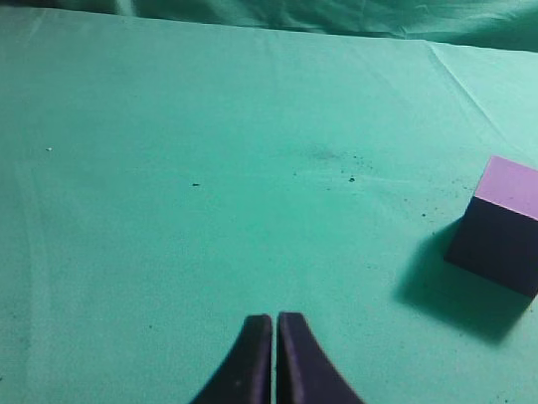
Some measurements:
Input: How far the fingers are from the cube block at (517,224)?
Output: I estimate 242 mm.
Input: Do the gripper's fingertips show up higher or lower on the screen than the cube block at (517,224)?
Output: The gripper's fingertips are lower in the photo.
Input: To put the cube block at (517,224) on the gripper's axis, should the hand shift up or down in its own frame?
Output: The gripper should go down.
